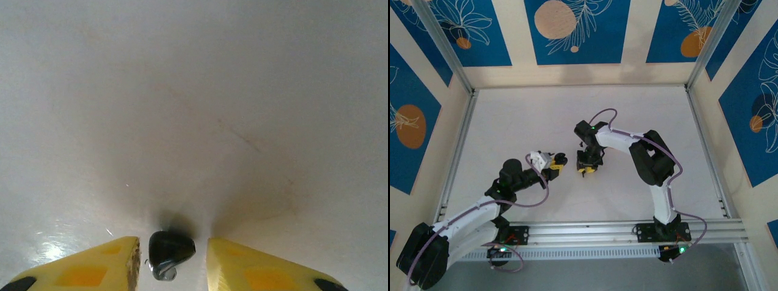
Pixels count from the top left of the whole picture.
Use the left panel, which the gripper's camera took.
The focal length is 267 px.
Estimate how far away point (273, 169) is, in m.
0.068
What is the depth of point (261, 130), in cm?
6.3
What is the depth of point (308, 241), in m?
0.080
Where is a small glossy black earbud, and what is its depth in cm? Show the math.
Position in the image: (171, 251)
Endpoints: (151, 271), (182, 232)
Size in the image = sqrt((182 - 151)^2 + (271 - 232)^2) = 50 px
Physical size ≈ 1.7 cm
Depth = focal length * physical size / size in the image = 267 * 1.7 / 50 = 9.1 cm
